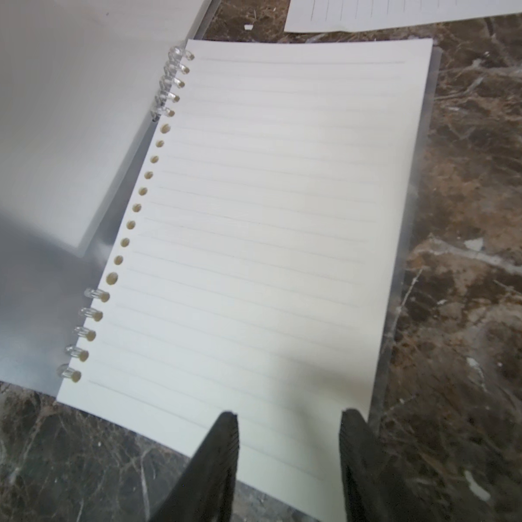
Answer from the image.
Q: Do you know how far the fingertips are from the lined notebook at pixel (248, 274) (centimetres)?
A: 6.8 centimetres.
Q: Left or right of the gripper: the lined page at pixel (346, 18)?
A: Right.
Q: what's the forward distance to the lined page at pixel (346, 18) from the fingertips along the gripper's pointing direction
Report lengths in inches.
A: 5.9 inches.
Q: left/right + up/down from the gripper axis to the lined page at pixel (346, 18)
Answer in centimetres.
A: 3.2 centimetres to the right, then 12.9 centimetres up.
